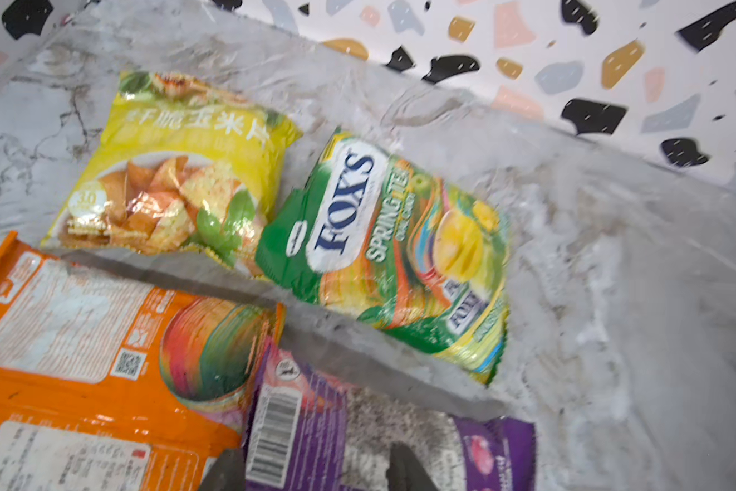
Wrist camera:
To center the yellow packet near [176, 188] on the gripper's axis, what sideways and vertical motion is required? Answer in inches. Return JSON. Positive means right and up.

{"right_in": -3.1, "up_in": 1.0}

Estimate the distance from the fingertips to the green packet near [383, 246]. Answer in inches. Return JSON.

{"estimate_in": 5.3}

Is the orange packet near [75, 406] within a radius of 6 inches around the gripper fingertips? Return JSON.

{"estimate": true}

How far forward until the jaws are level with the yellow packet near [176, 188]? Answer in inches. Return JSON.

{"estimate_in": 5.3}

